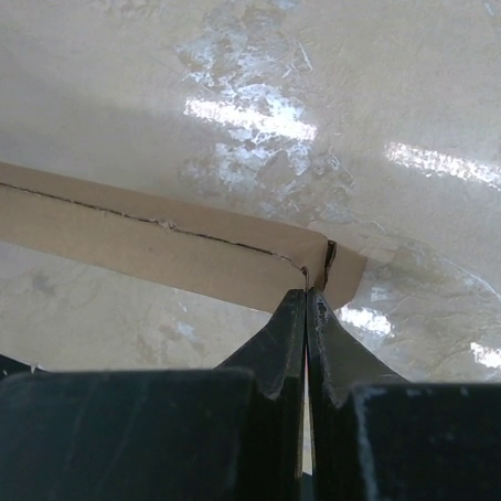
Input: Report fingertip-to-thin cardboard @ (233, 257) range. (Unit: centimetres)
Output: 3.9cm in a straight line.
